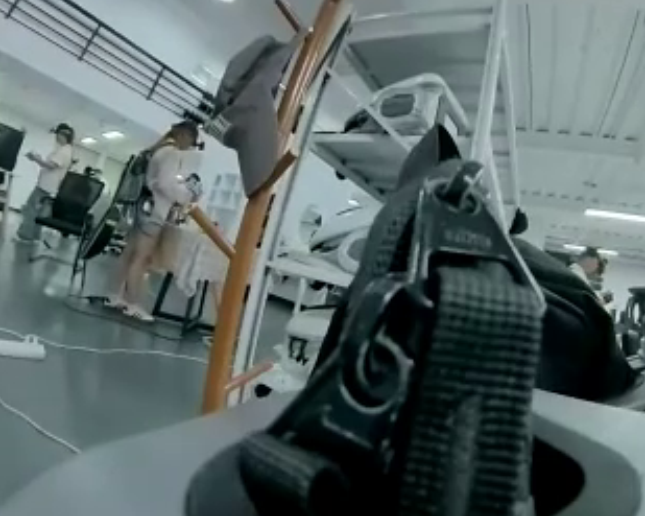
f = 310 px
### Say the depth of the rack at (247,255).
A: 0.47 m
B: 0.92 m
A

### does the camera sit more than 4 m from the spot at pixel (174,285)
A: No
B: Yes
A

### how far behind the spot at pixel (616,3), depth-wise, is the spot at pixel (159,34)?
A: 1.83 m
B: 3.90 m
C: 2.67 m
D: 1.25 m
B

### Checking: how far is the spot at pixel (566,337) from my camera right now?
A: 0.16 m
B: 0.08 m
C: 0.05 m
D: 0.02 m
A

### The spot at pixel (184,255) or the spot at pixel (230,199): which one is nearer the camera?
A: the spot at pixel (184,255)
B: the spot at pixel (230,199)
A

